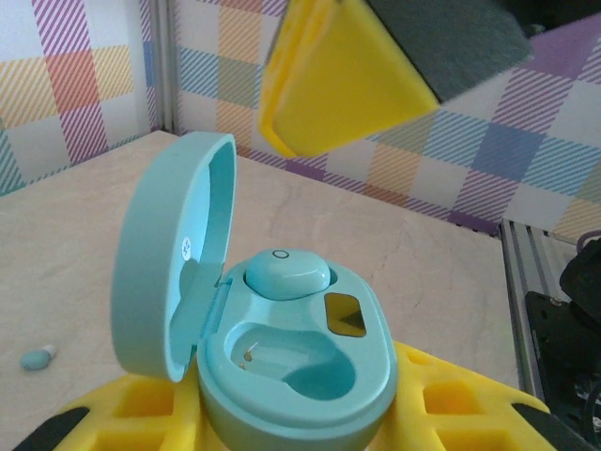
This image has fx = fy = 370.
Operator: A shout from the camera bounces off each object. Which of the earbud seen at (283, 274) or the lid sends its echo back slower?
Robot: the earbud
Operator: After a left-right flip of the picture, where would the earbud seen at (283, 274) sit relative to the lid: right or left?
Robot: left
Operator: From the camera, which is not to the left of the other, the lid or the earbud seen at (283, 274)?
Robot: the earbud
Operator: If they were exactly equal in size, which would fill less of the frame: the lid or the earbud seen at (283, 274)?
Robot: the earbud
